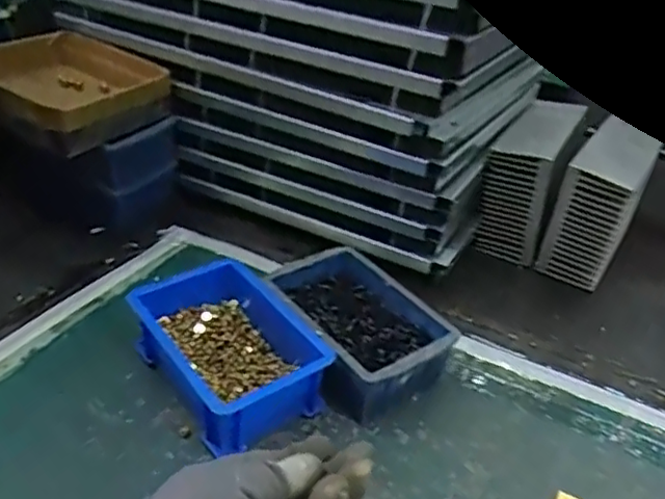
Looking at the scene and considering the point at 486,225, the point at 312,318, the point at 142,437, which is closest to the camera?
the point at 142,437

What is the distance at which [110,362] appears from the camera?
518 mm

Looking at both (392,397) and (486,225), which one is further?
(486,225)

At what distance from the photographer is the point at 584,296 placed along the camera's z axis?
0.639 meters

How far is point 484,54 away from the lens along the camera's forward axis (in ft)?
1.738

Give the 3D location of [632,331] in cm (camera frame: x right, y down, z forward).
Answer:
(27.5, 7.5, 60.4)

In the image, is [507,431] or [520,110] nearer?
[507,431]

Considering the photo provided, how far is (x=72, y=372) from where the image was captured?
19.94 inches

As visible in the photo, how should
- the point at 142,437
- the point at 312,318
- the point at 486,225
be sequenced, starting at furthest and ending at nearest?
the point at 486,225
the point at 312,318
the point at 142,437

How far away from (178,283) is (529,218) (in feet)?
1.127

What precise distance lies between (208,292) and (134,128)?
8.50 inches

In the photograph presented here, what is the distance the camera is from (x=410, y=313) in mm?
536

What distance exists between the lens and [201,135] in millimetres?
705

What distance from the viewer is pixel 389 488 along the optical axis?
0.443 m

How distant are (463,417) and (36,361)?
336mm

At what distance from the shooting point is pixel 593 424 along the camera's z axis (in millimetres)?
505

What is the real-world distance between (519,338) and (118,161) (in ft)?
1.377

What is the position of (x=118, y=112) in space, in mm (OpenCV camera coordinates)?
(-208, -133, 641)

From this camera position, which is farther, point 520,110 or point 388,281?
point 520,110

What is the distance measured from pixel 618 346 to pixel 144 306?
40.9 cm

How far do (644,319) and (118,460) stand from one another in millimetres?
477

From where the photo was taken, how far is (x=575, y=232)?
0.632 m

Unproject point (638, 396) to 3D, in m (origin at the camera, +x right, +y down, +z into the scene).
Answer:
(0.251, 0.120, 0.539)
